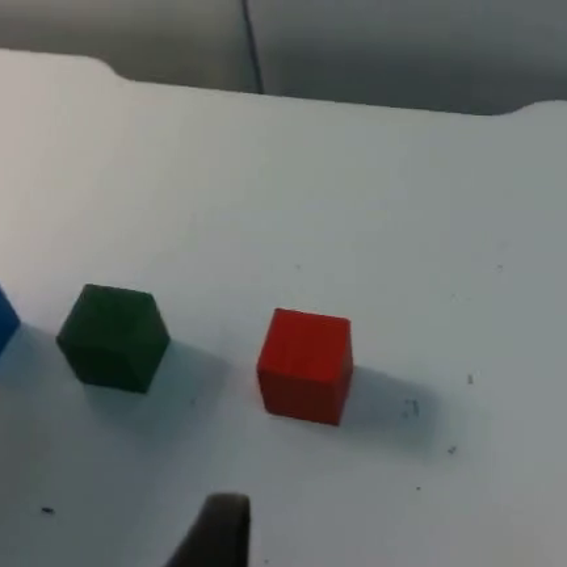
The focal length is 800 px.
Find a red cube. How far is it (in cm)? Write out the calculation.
Position in the image: (303, 368)
Endpoints: (295, 418), (314, 313)
Apparent span = √((314 − 295)² + (418 − 313)²) = 107 px
Real span ≈ 6.8 cm
Depth = focal length × real span / apparent span = 800 × 6.8 / 107 = 50.8 cm
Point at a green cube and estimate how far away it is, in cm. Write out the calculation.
Position in the image: (114, 340)
Endpoints: (62, 328), (166, 346)
Apparent span = √((166 − 62)² + (346 − 328)²) = 106 px
Real span ≈ 7.2 cm
Depth = focal length × real span / apparent span = 800 × 7.2 / 106 = 54.3 cm
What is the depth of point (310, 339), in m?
0.49
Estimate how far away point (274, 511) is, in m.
0.48
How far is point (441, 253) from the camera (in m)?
0.59
